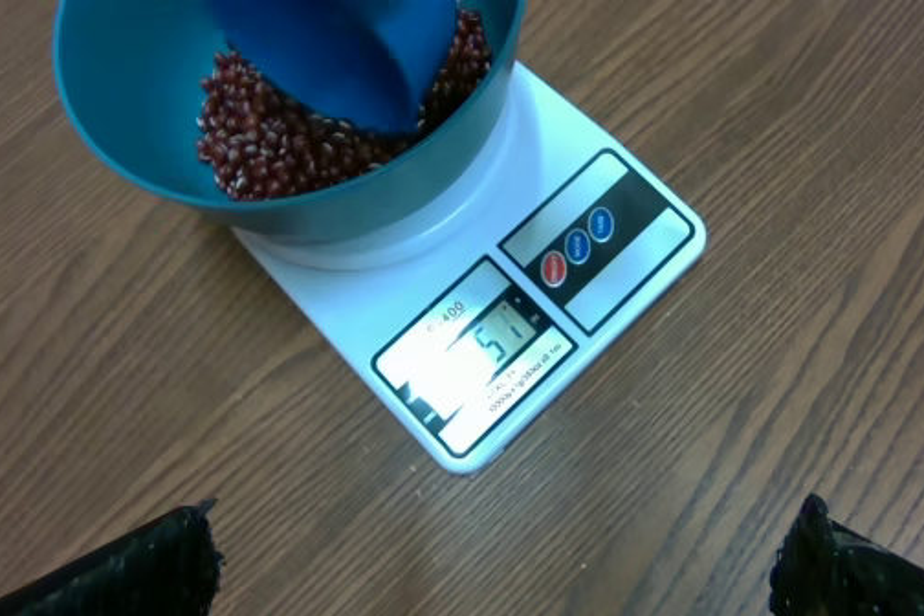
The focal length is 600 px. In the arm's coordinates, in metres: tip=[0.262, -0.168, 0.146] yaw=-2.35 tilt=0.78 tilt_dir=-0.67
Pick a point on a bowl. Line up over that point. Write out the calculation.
Bowl: at (136, 46)
Where the gripper would land: (543, 534)
Error right in the picture: about -0.154 m
Error up in the picture: about 0.179 m
Picture right, in the arm's axes = (cos(yaw), sin(yaw)) = (cos(-2.35), sin(-2.35)) = (-0.703, -0.711)
Picture up, in the arm's axes = (-sin(yaw), cos(yaw)) = (0.711, -0.703)
Move = error right * picture right + error up * picture up = -0.154 * (-0.703, -0.711) + 0.179 * (0.711, -0.703) = (0.236, -0.016) m
New position = tip + move = (0.262, -0.168) + (0.236, -0.016) = (0.498, -0.184) m
Length of the move = sqrt(0.236^2 + (-0.016)^2) = 0.237 m
Already lined up (within 0.02 m)? 0.237 >= 0.02, so no
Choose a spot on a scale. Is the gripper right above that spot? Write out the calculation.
Scale: at (466, 303)
Where the gripper would land: (543, 534)
Error right in the picture: about -0.031 m
Error up in the picture: about 0.092 m
Picture right, in the arm's axes = (cos(yaw), sin(yaw)) = (cos(-2.35), sin(-2.35)) = (-0.703, -0.711)
Picture up, in the arm's axes = (-sin(yaw), cos(yaw)) = (0.711, -0.703)
Move = error right * picture right + error up * picture up = -0.031 * (-0.703, -0.711) + 0.092 * (0.711, -0.703) = (0.087, -0.043) m
New position = tip + move = (0.262, -0.168) + (0.087, -0.043) = (0.349, -0.211) m
Length of the move = sqrt(0.087^2 + (-0.043)^2) = 0.097 m
Lined up (within 0.02 m)? 0.097 >= 0.02, so no
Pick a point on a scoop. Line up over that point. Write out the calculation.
Scoop: at (349, 54)
Where the gripper would land: (543, 534)
Error right in the picture: about -0.058 m
Error up in the picture: about 0.149 m
Picture right, in the arm's axes = (cos(yaw), sin(yaw)) = (cos(-2.35), sin(-2.35)) = (-0.703, -0.711)
Picture up, in the arm's axes = (-sin(yaw), cos(yaw)) = (0.711, -0.703)
Move = error right * picture right + error up * picture up = -0.058 * (-0.703, -0.711) + 0.149 * (0.711, -0.703) = (0.147, -0.064) m
New position = tip + move = (0.262, -0.168) + (0.147, -0.064) = (0.409, -0.232) m
Length of the move = sqrt(0.147^2 + (-0.064)^2) = 0.160 m
Already lined up (within 0.02 m)? 0.160 >= 0.02, so no
